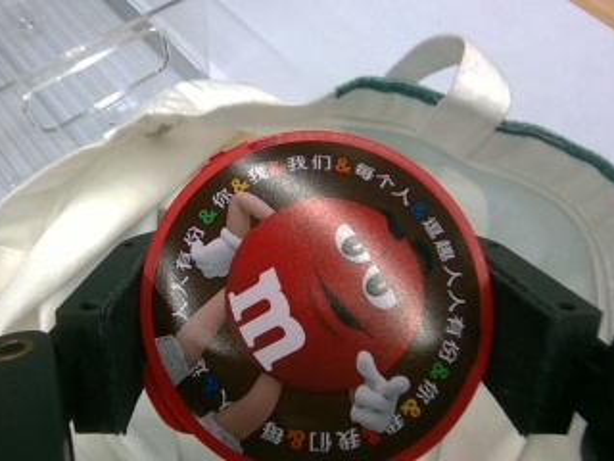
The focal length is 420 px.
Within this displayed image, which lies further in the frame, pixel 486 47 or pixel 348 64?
pixel 486 47

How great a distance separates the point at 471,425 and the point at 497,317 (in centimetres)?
14.9

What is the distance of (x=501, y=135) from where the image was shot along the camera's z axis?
0.167 meters

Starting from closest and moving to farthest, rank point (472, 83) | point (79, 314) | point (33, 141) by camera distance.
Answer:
point (79, 314) < point (472, 83) < point (33, 141)

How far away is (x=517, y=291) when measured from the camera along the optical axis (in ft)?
0.223

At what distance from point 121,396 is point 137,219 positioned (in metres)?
0.147

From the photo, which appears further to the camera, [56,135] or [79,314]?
[56,135]

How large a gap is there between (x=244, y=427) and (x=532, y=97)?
34.9 cm

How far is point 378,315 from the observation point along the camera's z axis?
66mm

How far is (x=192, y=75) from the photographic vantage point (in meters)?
0.290

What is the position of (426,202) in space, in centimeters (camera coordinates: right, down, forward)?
(1.9, -0.5, 7.0)

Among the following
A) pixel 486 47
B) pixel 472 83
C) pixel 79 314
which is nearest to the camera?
pixel 79 314

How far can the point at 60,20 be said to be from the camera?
11.54 inches

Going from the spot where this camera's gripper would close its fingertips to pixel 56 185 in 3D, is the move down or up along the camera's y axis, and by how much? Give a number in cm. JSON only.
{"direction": "up", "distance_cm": 2.7}

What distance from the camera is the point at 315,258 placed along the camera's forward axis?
0.066 m

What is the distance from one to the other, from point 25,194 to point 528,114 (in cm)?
33.2

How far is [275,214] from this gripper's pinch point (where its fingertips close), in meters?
0.046

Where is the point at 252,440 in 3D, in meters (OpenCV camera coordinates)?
(-0.008, 0.032, 0.062)

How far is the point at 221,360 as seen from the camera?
0.063m

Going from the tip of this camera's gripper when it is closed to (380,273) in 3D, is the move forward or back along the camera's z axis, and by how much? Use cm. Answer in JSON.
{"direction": "back", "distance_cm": 4.6}

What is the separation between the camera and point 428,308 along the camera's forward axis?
0.067 m

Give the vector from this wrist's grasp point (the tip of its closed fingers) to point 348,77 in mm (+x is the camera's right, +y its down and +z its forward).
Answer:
(31, -119, 199)

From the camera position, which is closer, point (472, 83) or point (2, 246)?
point (472, 83)

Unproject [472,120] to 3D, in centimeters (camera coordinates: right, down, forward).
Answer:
(6.3, -4.2, 16.4)

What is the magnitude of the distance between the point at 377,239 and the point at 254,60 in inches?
10.82

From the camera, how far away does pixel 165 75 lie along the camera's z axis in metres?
0.286

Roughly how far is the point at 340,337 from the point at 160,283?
0.030 metres
